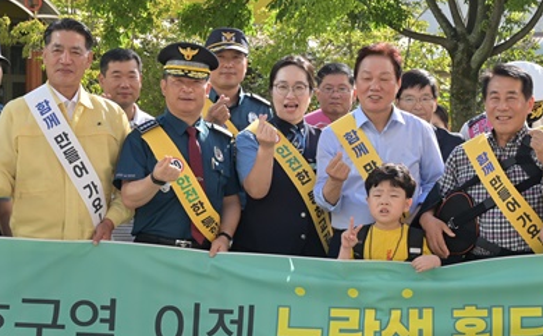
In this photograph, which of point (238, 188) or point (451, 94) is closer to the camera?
point (238, 188)

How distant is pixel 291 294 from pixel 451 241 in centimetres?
93

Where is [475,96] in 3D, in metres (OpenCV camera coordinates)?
(3.28, -1.15, 17.29)

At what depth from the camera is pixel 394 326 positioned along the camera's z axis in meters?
5.38

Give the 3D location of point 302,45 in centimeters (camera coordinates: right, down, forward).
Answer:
(47, -183, 1617)

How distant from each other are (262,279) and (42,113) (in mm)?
1484

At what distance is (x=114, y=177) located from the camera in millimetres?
5708

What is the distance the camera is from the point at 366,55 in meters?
6.09

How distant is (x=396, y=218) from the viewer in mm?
5594

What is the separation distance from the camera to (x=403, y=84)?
24.4 feet

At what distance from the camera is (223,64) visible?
7.32 metres

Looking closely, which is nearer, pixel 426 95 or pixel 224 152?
pixel 224 152

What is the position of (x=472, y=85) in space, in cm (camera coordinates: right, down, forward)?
(327, -134, 1745)

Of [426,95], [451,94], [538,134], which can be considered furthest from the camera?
[451,94]

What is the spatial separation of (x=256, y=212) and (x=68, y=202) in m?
1.06

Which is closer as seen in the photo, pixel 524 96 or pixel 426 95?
pixel 524 96

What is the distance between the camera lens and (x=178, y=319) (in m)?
5.43

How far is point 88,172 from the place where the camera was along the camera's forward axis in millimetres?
5747

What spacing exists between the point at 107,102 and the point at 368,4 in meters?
13.1

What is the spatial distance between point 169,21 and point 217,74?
17.4 metres

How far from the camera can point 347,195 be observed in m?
6.01

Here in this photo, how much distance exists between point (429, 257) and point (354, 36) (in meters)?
17.7

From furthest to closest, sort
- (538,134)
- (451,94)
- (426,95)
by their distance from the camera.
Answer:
(451,94) > (426,95) > (538,134)
